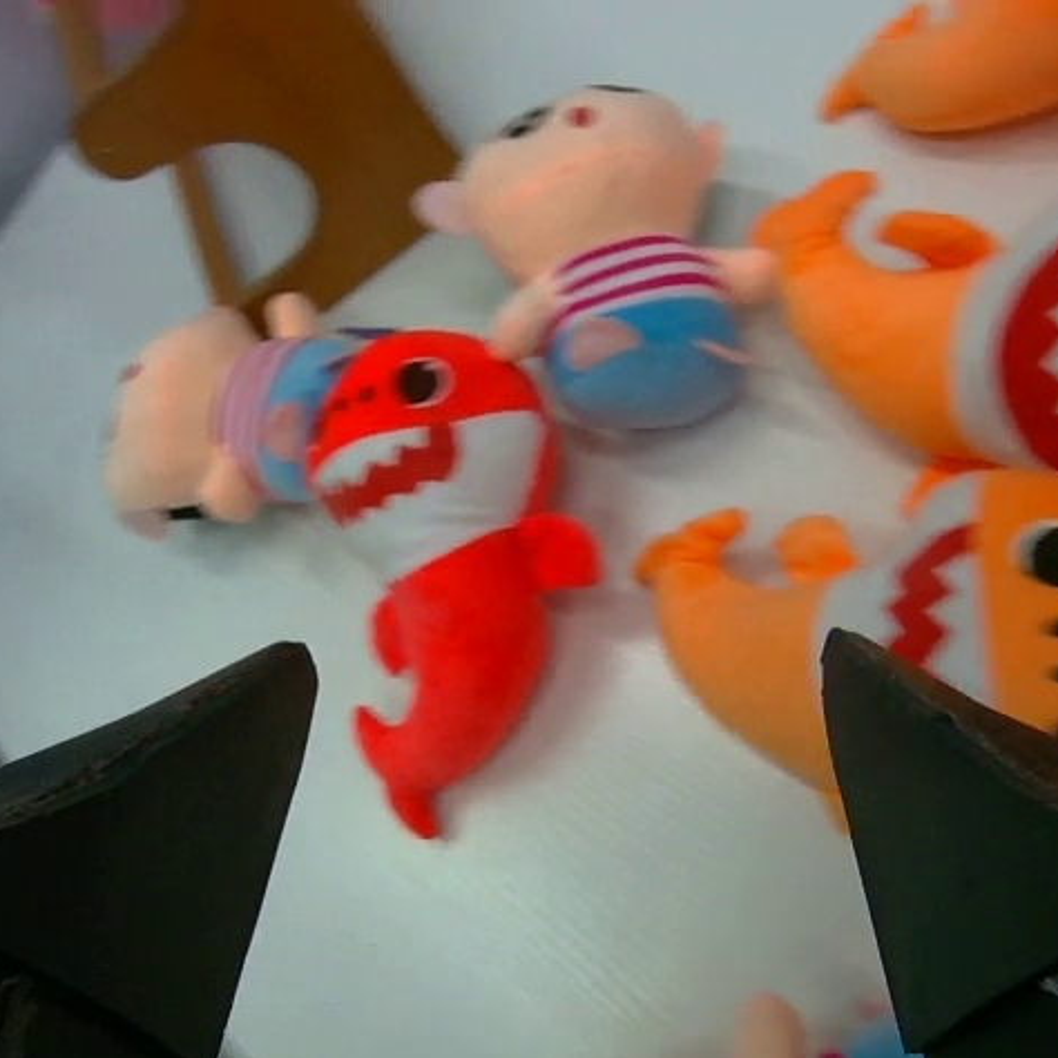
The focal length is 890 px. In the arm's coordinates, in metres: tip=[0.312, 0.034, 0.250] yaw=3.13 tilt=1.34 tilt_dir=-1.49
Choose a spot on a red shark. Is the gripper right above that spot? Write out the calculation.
Red shark: at (460, 623)
Going straight down, the gripper lands at: (812, 825)
Error right in the image ≈ -0.119 m
Error up in the image ≈ 0.078 m
Image right, in the arm's axes = (cos(yaw), sin(yaw)) = (cos(3.13), sin(3.13)) = (-1.000, 0.012)
Image up, in the arm's axes = (-sin(yaw), cos(yaw)) = (-0.012, -1.000)
Move = error right × image right + error up × image up = -0.119 × (-1.000, 0.012) + 0.078 × (-0.012, -1.000) = (0.118, -0.079) m
Goal = tip + move = (0.312, 0.034) + (0.118, -0.079) = (0.430, -0.045) m
Length of the move = √(0.118² + (-0.079)²) = 0.142 m
Lined up (within 0.02 m)? 0.142 ≥ 0.02, so no
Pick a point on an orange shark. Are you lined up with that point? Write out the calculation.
Orange shark: at (980, 65)
Going straight down, the gripper lands at: (812, 825)
Error right in the image ≈ 0.119 m
Error up in the image ≈ 0.294 m
Image right, in the arm's axes = (cos(yaw), sin(yaw)) = (cos(3.13), sin(3.13)) = (-1.000, 0.012)
Image up, in the arm's axes = (-sin(yaw), cos(yaw)) = (-0.012, -1.000)
Move = error right × image right + error up × image up = 0.119 × (-1.000, 0.012) + 0.294 × (-0.012, -1.000) = (-0.123, -0.293) m
Goal = tip + move = (0.312, 0.034) + (-0.123, -0.293) = (0.189, -0.259) m
Length of the move = √((-0.123)² + (-0.293)²) = 0.318 m
Lined up (within 0.02 m)? 0.318 ≥ 0.02, so no
